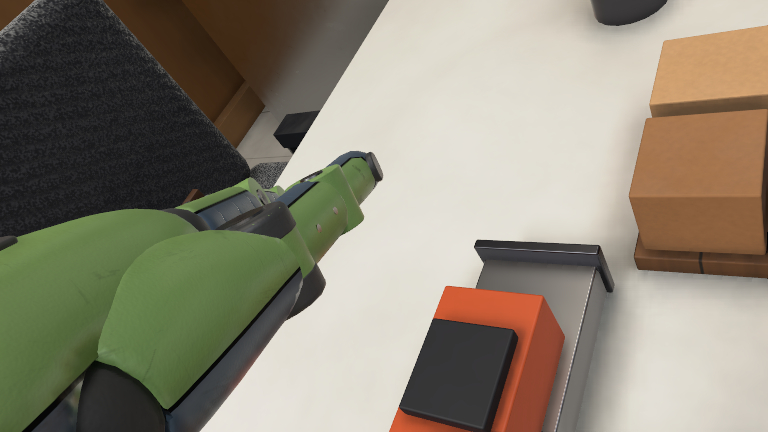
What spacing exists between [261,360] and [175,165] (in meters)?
0.574

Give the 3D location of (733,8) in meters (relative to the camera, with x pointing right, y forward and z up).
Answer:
(0.385, 0.645, 0.229)

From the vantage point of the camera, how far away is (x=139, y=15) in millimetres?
2310

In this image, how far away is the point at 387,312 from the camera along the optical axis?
601 millimetres

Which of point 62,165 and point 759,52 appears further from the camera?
point 62,165

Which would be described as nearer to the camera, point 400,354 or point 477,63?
point 400,354

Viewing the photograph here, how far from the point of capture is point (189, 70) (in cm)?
249.7

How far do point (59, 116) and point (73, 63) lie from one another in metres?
0.090

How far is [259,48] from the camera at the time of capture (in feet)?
7.030

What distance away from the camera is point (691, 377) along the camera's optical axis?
0.425 m

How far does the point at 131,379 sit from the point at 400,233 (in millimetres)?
591

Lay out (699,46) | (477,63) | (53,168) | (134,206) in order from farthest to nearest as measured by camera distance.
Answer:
(134,206) > (53,168) > (477,63) > (699,46)

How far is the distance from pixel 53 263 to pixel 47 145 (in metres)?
0.962

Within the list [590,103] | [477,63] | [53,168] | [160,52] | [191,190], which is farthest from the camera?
[160,52]

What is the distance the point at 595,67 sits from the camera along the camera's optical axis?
69.0cm

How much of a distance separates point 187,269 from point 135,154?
102.2 centimetres

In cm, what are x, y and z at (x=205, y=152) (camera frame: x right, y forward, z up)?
(-34.9, 114.3, 12.4)

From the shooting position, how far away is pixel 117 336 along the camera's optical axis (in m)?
0.078

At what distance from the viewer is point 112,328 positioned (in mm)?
79

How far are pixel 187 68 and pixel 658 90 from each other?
2322mm

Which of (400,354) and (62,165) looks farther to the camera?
(62,165)

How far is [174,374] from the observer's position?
0.080 meters

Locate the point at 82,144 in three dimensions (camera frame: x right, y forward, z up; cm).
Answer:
(-49.1, 95.2, 11.6)
